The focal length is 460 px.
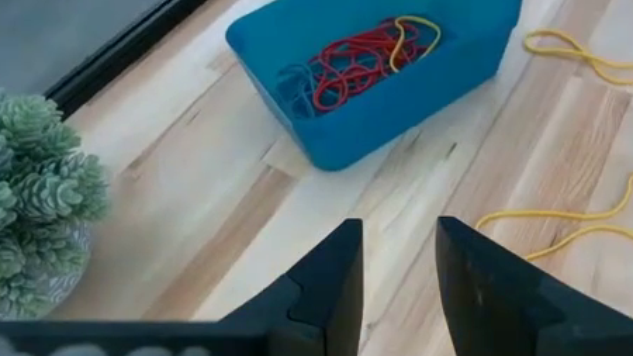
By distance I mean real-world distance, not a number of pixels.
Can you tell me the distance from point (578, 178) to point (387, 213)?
0.127 metres

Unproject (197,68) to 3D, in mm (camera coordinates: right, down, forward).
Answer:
(-107, -100, 423)

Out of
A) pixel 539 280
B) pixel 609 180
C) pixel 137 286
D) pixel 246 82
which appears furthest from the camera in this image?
pixel 246 82

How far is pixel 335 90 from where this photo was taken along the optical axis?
0.359 meters

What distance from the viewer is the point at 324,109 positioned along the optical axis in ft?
1.128

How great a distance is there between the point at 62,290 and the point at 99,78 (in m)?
0.227

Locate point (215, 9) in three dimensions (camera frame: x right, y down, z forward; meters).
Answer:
(-0.102, -0.173, 0.471)

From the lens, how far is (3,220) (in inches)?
8.80

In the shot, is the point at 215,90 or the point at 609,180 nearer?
the point at 609,180

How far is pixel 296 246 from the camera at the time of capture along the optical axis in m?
0.299

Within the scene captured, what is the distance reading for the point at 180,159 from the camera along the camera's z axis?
36.5 cm

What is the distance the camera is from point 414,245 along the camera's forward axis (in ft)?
0.923

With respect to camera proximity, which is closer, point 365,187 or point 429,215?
point 429,215

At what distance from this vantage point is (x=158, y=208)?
34.1 centimetres

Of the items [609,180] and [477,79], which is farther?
[477,79]

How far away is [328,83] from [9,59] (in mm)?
2243

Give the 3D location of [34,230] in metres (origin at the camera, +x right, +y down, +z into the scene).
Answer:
(-0.143, 0.026, 0.248)

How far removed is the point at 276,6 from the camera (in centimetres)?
33.9

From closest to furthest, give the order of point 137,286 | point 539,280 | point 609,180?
point 539,280 → point 609,180 → point 137,286

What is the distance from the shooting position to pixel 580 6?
0.366 m

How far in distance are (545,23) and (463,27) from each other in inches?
3.04

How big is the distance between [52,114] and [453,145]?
249 millimetres

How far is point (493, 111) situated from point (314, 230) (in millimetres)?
157
